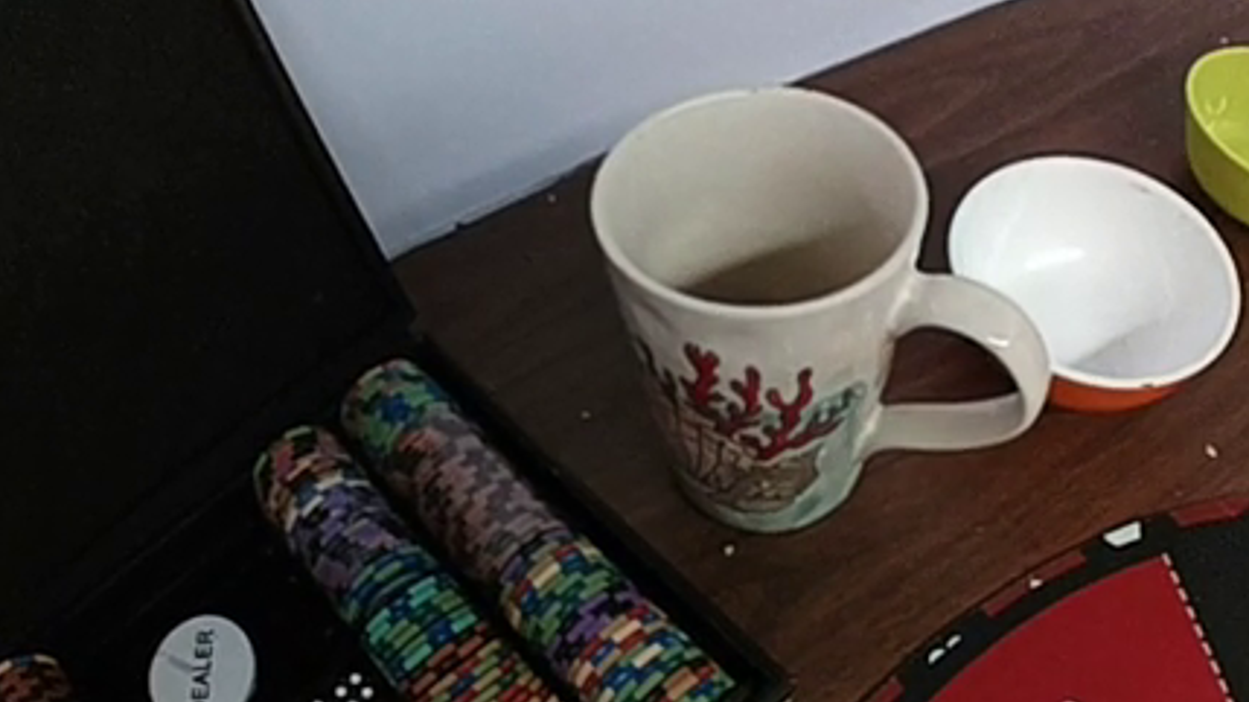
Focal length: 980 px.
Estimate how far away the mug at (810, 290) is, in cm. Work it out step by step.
Actual size ~ 12.6 cm
Edge pixels: (727, 93), (877, 450)
Size in pixels = sqrt((877 - 727)**2 + (450 - 93)**2) = 387 px
Distance from the camera = focal length * actual size / size in pixels = 980 * 12.6 / 387 = 31.9 cm
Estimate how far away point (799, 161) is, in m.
0.30
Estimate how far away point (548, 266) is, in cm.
44.2
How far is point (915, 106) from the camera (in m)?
0.49
